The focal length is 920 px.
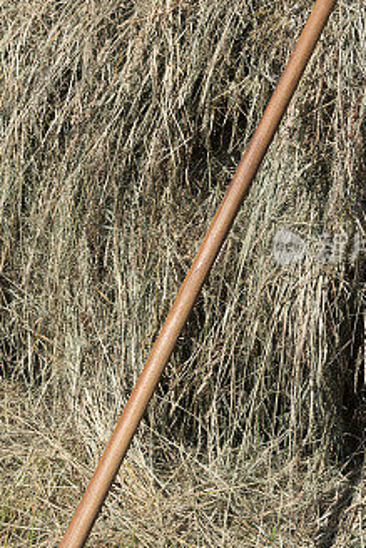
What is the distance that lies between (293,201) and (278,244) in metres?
0.14

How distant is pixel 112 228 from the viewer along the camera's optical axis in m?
2.97

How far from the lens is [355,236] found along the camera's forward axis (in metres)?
2.69

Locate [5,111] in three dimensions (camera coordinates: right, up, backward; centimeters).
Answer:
(-62, 57, -316)

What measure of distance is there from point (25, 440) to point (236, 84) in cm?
133

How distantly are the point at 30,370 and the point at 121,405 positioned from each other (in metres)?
0.44

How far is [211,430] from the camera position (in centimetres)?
287

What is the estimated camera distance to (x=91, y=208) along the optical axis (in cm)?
298

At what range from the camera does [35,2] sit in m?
3.23

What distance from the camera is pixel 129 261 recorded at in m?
2.96

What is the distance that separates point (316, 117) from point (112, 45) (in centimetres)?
73

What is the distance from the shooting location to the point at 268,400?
2.92m

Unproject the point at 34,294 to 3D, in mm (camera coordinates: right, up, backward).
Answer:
(-514, -72, -3156)

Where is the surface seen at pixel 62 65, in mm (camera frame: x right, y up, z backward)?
(-402, 696, -3040)

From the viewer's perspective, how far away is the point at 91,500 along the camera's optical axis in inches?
76.1

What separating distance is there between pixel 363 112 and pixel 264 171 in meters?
0.33

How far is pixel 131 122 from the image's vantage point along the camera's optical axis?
2.97 meters

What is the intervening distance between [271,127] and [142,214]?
2.71ft
